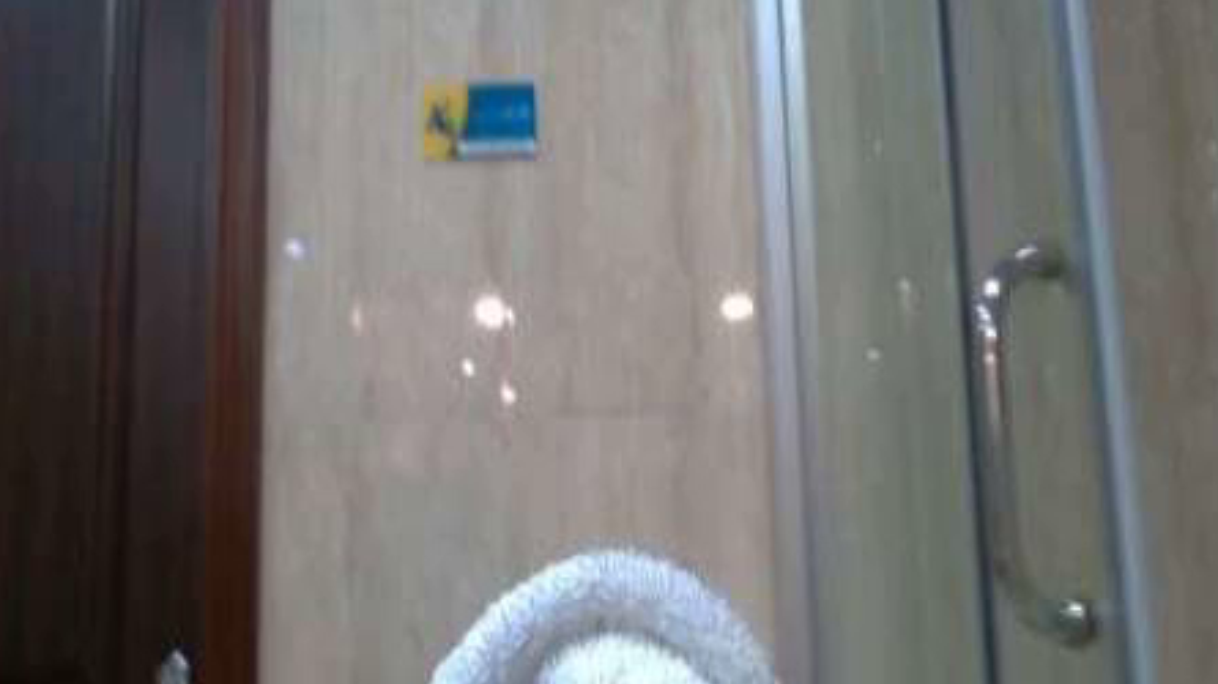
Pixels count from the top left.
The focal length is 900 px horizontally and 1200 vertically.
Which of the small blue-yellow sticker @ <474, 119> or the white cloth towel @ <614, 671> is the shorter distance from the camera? white cloth towel
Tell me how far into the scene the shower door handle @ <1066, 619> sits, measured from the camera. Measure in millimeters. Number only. 457
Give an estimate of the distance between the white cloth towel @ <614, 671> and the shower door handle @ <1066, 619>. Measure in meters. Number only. 0.358
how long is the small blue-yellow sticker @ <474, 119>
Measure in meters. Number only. 0.118
